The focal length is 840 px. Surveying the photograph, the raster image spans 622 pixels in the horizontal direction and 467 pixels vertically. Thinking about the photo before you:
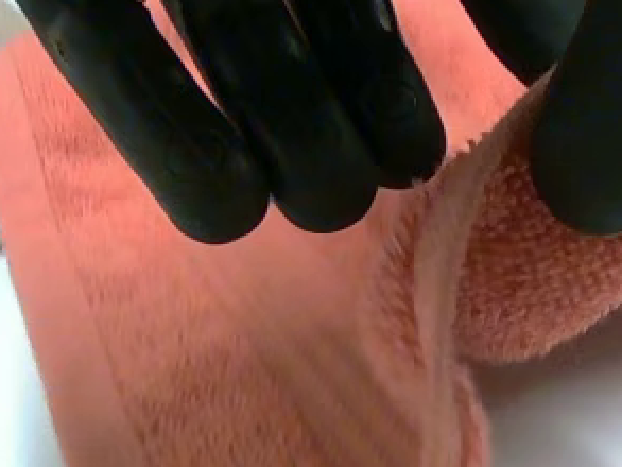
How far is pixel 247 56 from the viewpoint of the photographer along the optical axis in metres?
0.119

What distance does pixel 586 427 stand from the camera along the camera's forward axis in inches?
6.00

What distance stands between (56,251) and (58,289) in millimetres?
16

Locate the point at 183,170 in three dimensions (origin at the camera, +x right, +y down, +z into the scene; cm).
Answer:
(-1.7, -0.8, 11.5)

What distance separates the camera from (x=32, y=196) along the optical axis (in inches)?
9.94

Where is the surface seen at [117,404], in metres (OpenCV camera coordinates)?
(-0.041, 0.037, 0.186)

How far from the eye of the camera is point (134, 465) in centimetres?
17.3

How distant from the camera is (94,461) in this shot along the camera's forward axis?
6.93 inches

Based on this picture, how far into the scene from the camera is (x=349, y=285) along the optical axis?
0.652 feet

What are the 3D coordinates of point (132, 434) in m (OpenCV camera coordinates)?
(-0.037, 0.042, 0.179)

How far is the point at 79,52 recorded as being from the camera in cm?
11.5

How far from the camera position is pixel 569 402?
15.7cm

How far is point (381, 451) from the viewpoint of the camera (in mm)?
163
